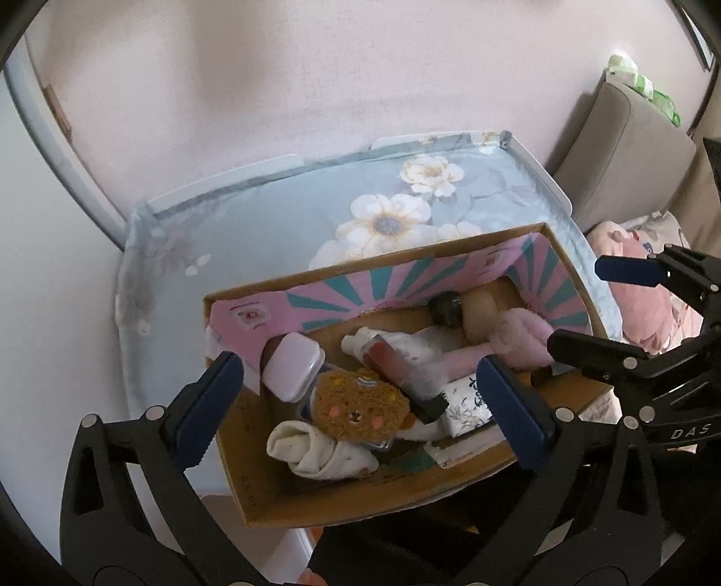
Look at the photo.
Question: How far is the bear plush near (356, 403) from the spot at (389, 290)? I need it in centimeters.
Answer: Around 10.6 cm

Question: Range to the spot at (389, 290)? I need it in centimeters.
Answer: Around 23.2 cm

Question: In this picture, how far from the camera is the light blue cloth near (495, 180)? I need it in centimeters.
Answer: Around 36.9 cm

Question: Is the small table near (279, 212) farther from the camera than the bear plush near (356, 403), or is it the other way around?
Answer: The small table

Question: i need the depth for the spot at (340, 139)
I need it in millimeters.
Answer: Around 353 mm

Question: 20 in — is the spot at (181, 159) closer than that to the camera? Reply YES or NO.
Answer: YES

